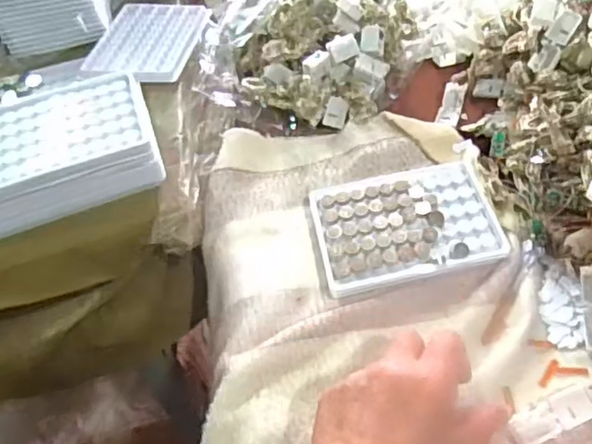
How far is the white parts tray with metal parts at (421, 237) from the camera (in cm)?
46.6
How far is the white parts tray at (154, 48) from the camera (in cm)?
60.7
